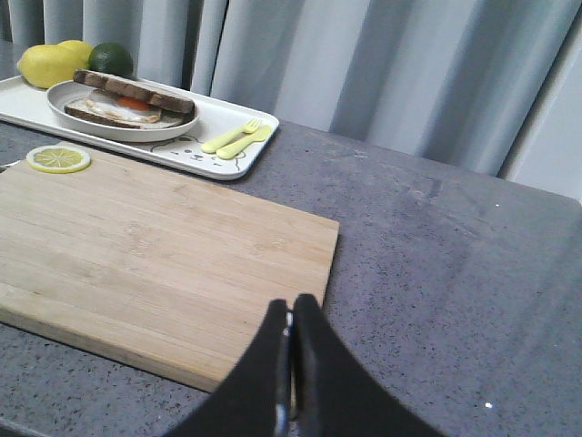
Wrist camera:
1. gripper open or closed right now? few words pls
Closed, tips together
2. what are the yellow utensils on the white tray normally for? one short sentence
They're normally used for eating or serving food.
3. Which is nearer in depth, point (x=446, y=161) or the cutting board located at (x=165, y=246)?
The cutting board located at (x=165, y=246).
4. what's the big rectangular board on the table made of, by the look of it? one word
Wood
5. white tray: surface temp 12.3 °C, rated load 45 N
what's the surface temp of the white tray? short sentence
The white tray's surface temp is 12.3 °C.
